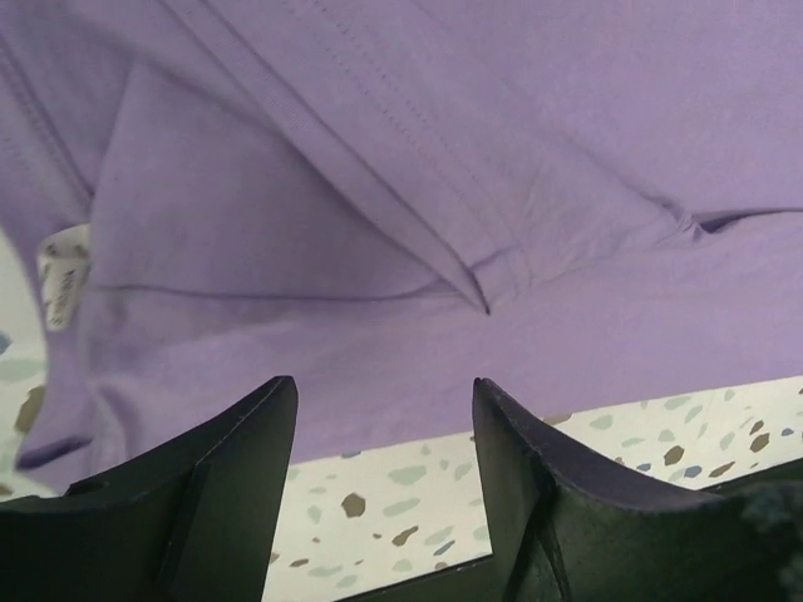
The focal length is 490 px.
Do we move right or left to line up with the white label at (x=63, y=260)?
From what I can see, left.
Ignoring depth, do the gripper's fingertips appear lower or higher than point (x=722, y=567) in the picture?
The gripper's fingertips are higher in the picture.
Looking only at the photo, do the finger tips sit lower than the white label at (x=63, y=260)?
Yep.
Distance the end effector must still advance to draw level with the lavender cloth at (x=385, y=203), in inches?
2 inches forward.
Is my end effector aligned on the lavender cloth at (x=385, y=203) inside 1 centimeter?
nope
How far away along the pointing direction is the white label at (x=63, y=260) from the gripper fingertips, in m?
0.03 meters in the pointing direction.
